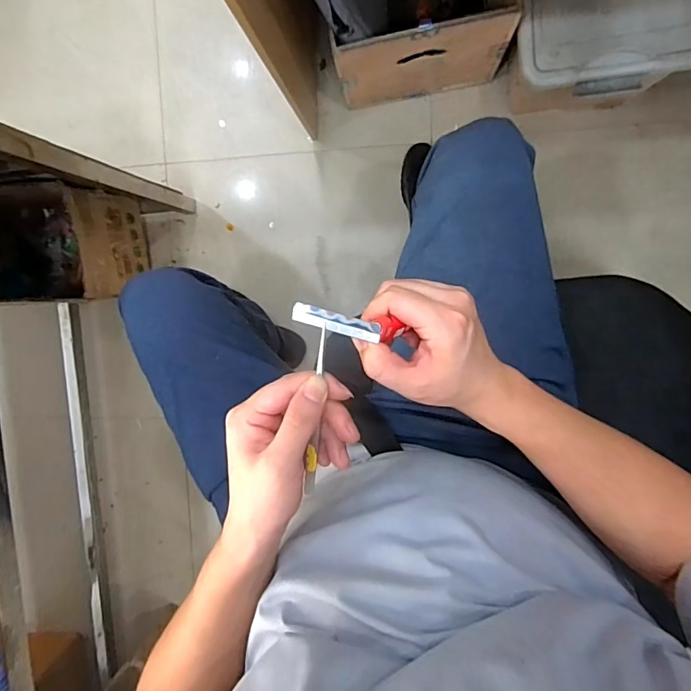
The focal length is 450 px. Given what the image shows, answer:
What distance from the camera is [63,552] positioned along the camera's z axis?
1294 mm

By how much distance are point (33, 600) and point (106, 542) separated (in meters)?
0.329

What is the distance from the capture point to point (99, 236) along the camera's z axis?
0.819 metres

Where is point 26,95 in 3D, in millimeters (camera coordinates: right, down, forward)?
(-737, -579, 1006)

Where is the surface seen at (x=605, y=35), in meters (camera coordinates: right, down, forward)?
(0.419, -0.500, 0.717)

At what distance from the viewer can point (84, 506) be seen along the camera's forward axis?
109.8cm

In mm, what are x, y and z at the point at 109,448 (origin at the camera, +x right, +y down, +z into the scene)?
(-588, 253, 1132)

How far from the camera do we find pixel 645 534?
1.100 feet

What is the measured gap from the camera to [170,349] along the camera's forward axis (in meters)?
0.525

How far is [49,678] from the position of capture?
1.066 metres

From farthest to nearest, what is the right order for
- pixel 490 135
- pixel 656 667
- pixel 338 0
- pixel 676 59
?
pixel 676 59, pixel 338 0, pixel 490 135, pixel 656 667

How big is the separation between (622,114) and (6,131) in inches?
41.83

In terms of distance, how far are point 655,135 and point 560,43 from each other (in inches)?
13.04

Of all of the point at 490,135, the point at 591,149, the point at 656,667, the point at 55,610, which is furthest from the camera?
the point at 55,610

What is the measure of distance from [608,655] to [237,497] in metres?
0.229

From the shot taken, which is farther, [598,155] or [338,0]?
[598,155]

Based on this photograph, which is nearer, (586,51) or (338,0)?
(338,0)

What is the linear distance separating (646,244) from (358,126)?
0.641m

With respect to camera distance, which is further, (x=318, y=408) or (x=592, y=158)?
(x=592, y=158)

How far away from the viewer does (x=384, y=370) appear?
12.09 inches

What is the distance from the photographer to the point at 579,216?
944 mm

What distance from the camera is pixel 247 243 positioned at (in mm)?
1022

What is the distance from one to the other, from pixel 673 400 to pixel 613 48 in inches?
22.83
